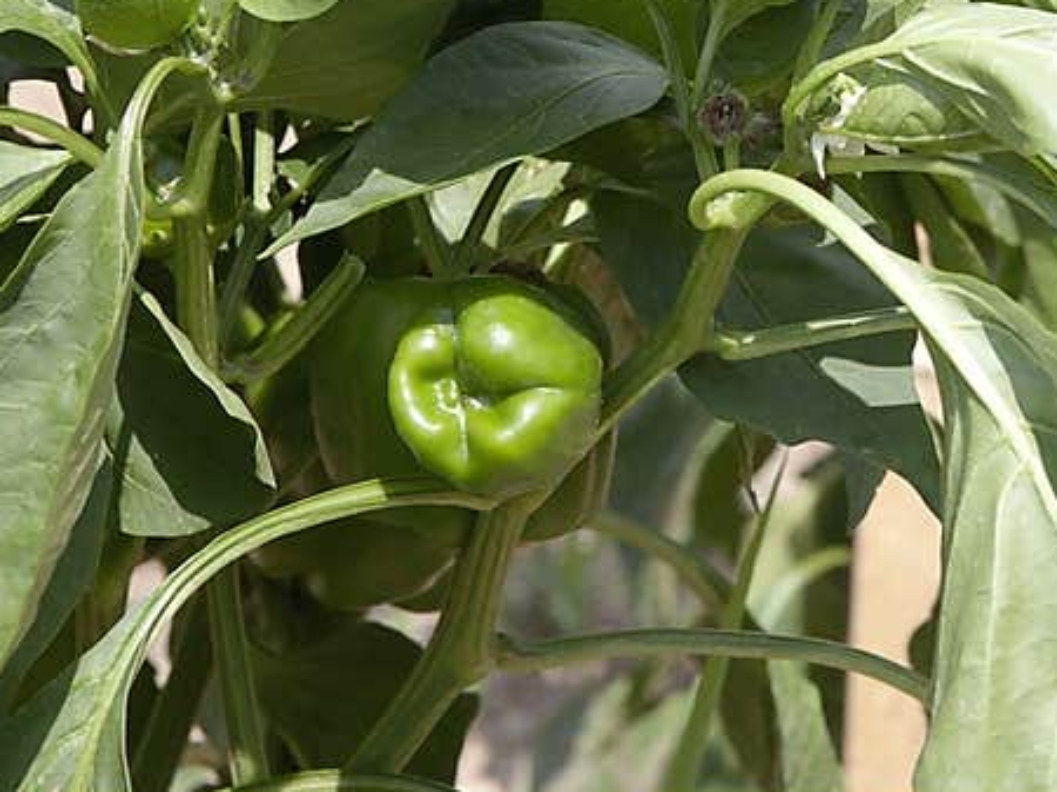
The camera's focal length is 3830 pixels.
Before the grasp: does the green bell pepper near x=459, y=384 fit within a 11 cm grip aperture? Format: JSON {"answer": true}
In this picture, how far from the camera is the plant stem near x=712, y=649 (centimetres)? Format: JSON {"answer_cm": 88.9}
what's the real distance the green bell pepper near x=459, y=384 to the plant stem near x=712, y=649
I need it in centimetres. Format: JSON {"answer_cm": 11.3}
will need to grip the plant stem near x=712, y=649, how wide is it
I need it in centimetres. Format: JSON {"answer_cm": 0.5}
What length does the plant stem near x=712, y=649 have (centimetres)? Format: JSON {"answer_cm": 9.8}
